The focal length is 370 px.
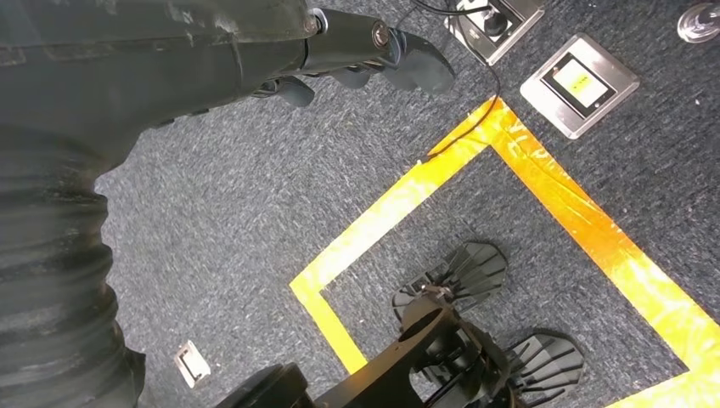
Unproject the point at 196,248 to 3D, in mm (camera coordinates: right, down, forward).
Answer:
(-439, 128, 977)

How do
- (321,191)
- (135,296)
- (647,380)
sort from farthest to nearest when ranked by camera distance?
(135,296) > (321,191) > (647,380)

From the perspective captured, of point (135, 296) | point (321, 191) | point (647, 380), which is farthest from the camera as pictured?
point (135, 296)

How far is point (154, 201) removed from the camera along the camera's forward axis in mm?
1046

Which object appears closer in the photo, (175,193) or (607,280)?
(607,280)

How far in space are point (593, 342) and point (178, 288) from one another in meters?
0.99

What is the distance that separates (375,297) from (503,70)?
1.582ft

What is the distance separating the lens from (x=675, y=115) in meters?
0.51

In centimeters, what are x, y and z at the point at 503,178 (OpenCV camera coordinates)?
(24.4, -3.7, 62.2)

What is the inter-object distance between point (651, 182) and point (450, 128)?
0.31m

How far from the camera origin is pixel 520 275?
62.1 centimetres

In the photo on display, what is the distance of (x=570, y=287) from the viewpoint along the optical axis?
0.59 metres

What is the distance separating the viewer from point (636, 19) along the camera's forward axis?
519 mm

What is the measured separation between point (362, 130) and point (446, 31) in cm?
23.5

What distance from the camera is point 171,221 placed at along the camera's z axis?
1018 mm

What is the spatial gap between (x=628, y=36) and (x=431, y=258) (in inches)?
18.14

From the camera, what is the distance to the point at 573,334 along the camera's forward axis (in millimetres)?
589

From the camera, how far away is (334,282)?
2.594 feet

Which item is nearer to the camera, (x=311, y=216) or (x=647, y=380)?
(x=647, y=380)

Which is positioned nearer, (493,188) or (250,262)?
(493,188)

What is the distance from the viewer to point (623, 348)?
0.56 m

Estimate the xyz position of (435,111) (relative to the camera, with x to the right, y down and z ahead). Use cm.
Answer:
(13.5, -16.2, 66.4)

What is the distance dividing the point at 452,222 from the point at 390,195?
0.425ft
